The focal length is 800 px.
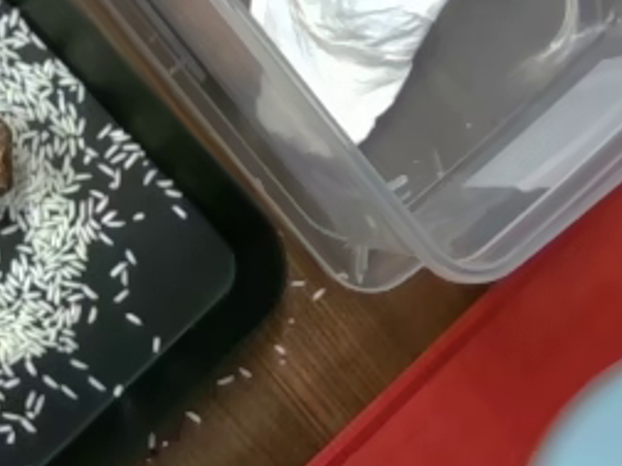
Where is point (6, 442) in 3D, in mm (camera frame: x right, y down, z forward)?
(-106, 73, 281)

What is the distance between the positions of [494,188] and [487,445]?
4.55 inches

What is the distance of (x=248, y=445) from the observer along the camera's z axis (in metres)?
0.306

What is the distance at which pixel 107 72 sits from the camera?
29.2 centimetres

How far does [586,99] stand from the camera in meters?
0.314

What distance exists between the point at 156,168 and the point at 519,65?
0.515 ft

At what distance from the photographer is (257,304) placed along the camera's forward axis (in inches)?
11.78

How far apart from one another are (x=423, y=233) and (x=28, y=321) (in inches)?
5.90

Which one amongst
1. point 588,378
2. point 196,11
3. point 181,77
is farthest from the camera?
point 588,378

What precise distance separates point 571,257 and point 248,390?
5.91 inches

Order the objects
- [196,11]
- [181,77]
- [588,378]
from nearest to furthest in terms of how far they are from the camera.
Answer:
[196,11] < [181,77] < [588,378]

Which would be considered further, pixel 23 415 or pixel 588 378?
pixel 588 378

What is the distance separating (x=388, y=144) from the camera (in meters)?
0.320

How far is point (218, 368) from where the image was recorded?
0.299 metres

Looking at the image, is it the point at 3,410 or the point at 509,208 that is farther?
the point at 3,410

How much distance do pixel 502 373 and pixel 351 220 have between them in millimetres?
94

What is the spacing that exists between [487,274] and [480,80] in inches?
5.41

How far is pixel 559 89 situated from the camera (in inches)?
13.27

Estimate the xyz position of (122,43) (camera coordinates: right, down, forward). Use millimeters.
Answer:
(-68, -68, 296)

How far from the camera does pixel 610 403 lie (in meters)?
0.341

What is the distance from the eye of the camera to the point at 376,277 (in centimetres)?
31.8

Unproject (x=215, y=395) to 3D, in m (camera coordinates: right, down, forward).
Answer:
(-0.036, 0.062, 0.303)
